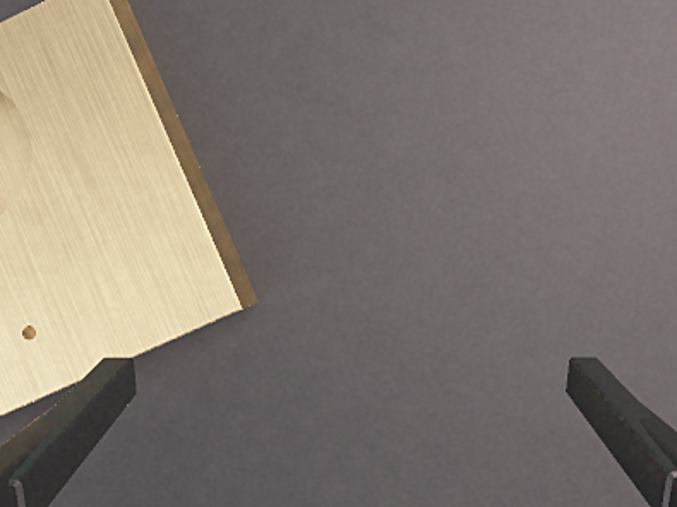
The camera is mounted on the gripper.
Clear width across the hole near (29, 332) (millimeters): 5
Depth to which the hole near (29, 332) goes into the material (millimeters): 5
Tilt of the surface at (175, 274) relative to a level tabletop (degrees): 0
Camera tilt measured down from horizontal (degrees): 81
